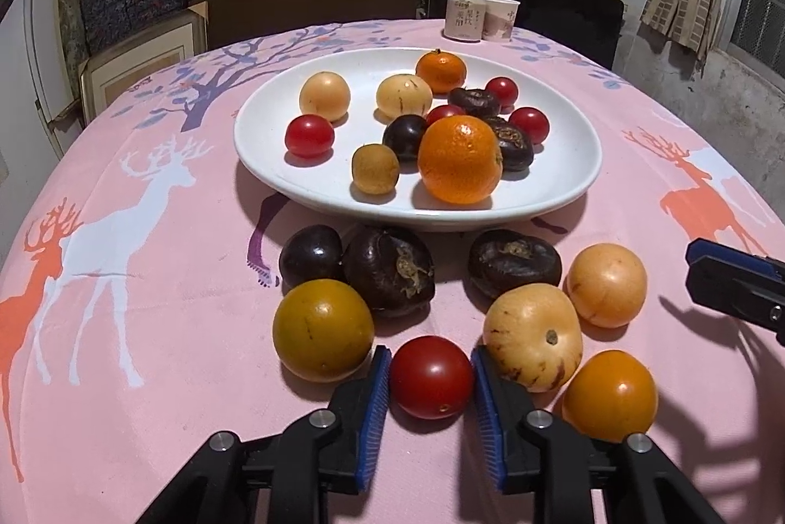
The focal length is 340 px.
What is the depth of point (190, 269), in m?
0.145
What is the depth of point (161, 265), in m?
0.144
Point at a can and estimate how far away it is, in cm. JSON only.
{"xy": [467, 7], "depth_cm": 41.3}
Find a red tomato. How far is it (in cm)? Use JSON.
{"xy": [430, 373], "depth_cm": 10.6}
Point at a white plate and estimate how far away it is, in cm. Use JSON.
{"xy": [566, 164], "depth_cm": 20.6}
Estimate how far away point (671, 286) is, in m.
0.169
